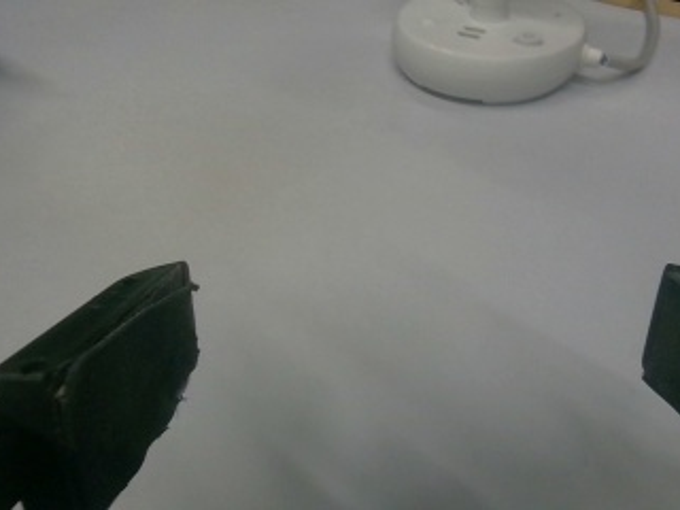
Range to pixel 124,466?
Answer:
0.068 m.
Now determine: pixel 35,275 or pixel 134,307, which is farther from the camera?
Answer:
Pixel 35,275.
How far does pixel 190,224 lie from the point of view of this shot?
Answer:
0.215 m.
